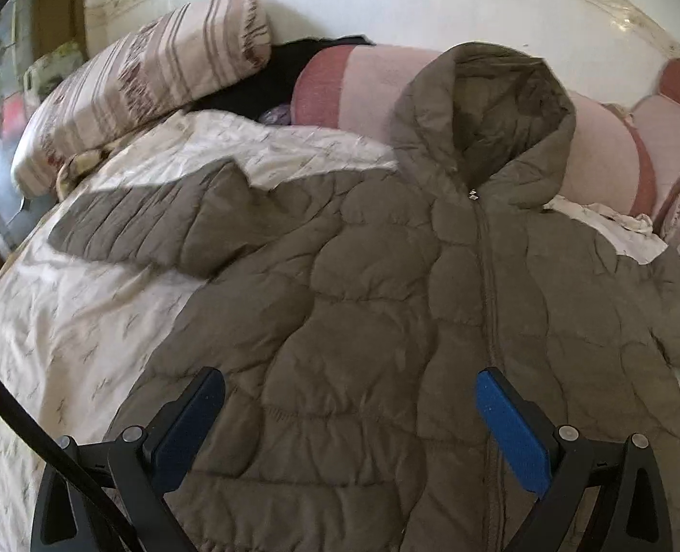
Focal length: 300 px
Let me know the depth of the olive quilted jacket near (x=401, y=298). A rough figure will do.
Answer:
9 in
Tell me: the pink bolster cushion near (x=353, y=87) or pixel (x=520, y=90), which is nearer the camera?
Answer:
pixel (x=520, y=90)
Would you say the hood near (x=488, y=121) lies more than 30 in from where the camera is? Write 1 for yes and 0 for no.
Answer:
0
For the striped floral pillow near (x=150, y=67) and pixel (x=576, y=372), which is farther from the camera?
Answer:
the striped floral pillow near (x=150, y=67)
